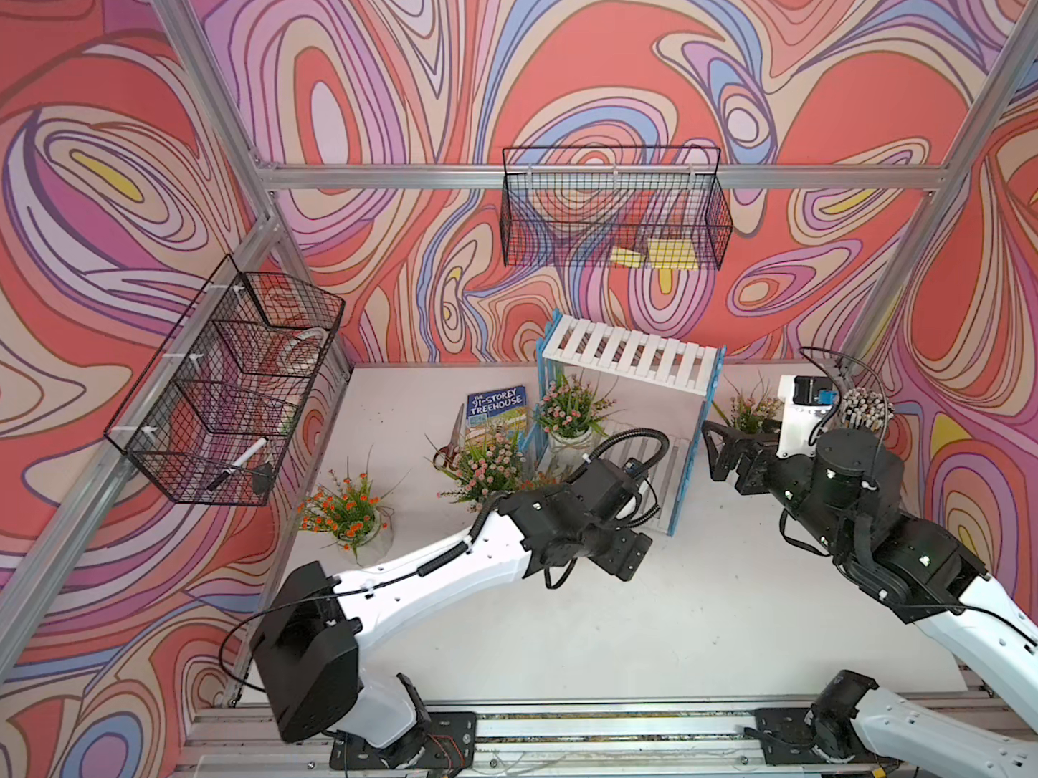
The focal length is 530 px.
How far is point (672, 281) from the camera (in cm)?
111.7
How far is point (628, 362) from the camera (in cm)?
85.2
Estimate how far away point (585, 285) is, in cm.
111.8
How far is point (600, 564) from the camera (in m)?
0.699
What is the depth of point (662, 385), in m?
0.827
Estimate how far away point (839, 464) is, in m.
0.462
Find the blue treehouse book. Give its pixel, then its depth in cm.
(488, 414), 111.0 cm
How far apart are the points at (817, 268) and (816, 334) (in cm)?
18.9
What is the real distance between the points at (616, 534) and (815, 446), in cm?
29.9
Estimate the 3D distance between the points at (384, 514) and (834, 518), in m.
0.728
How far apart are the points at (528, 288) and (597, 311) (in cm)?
16.2
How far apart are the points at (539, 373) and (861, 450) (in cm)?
55.3
